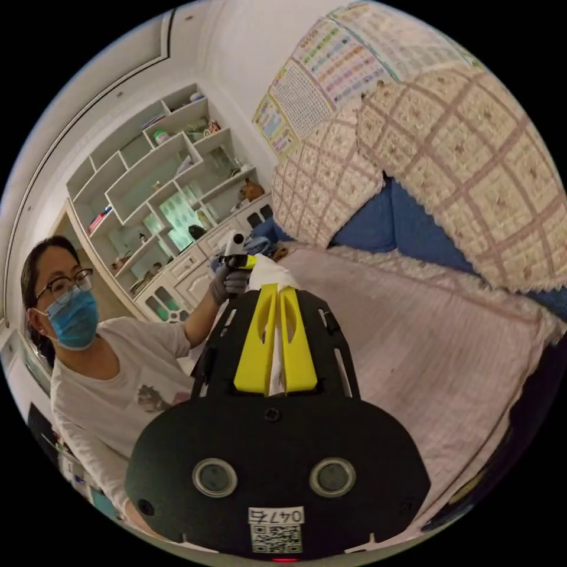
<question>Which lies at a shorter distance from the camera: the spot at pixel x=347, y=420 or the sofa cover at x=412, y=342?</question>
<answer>The closer one is the spot at pixel x=347, y=420.</answer>
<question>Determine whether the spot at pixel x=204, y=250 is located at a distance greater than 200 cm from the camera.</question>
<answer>no</answer>
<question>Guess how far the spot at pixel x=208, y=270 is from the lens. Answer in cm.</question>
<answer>175 cm or so.</answer>
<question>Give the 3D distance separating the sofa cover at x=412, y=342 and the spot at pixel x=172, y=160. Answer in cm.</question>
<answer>Just about 297 cm.</answer>
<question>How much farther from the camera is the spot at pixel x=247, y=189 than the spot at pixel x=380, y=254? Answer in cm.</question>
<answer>115 cm behind.</answer>
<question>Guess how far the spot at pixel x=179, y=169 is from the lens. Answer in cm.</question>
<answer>It's about 139 cm away.</answer>
